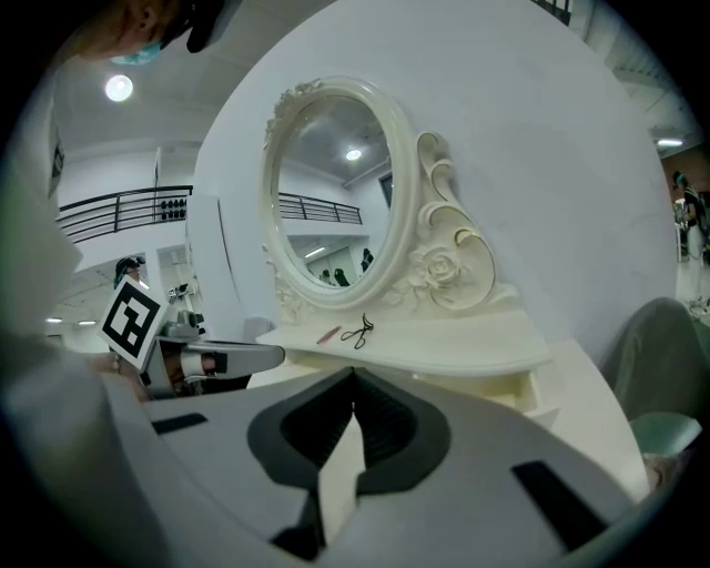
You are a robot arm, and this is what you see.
Input: I'd like the distance from the camera to pixel <245, 181>.
Options: 709 mm | 323 mm | 1555 mm | 3412 mm
Output: 709 mm
Input: I wonder if pixel <292, 245> is further away from the camera than pixel <356, 284>.
Options: No | Yes
Output: Yes
Input: What distance separates pixel <475, 217> from the camera?
Options: 243 mm | 375 mm
Output: 243 mm
Input: Which is farther from the spot the photo was taken from, pixel <396, 138> or pixel <226, 345>?
Options: pixel <396, 138> | pixel <226, 345>
Output: pixel <396, 138>
Input: What is the distance between pixel <475, 217> and pixel <396, 138>, measured point to point?
Options: 97 mm | 138 mm | 198 mm | 283 mm
Output: 198 mm
Input: Estimate the camera's range to pixel <418, 243>.
Options: 65 mm | 136 mm | 282 mm
Output: 282 mm
